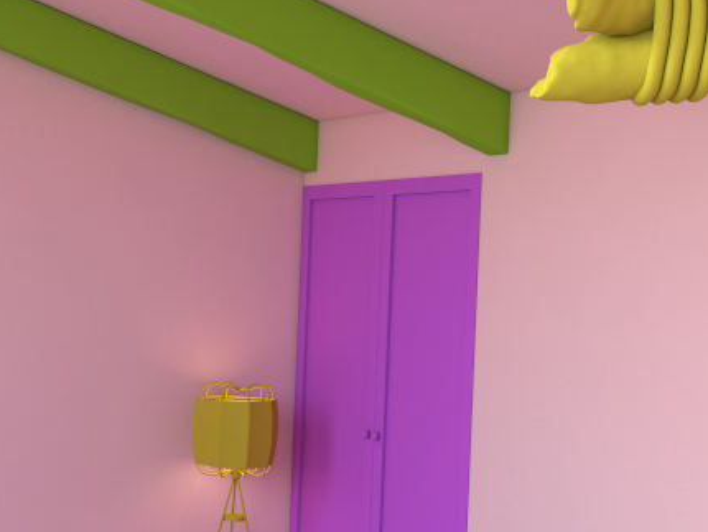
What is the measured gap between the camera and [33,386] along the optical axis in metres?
7.46

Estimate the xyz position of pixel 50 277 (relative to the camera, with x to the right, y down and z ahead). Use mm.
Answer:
(-1552, 60, 7501)

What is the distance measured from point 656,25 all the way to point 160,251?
19.7 ft

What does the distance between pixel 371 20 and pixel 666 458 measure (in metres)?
2.20

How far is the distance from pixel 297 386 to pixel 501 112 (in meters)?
2.31

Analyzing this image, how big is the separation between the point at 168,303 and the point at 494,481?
217 centimetres

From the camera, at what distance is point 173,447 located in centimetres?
787

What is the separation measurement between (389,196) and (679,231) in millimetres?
2104

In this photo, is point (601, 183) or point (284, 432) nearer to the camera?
point (601, 183)

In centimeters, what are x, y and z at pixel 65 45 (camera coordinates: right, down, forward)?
(-145, -111, 740)

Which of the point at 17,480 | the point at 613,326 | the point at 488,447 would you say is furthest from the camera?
the point at 17,480

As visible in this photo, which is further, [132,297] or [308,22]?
[132,297]

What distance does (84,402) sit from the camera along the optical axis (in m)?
7.60

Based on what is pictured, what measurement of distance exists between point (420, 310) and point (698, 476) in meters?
2.05

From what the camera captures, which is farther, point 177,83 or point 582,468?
point 177,83

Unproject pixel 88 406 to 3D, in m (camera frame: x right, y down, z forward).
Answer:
(-1.38, 0.73, 7.61)

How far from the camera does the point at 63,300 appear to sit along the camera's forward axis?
754 centimetres

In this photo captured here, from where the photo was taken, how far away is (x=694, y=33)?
6.48 feet

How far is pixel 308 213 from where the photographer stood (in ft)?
27.0

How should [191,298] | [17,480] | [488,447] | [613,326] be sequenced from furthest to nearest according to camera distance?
[191,298] → [17,480] → [488,447] → [613,326]

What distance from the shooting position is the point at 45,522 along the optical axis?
295 inches

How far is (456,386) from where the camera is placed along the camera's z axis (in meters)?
6.98

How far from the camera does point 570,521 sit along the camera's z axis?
244 inches
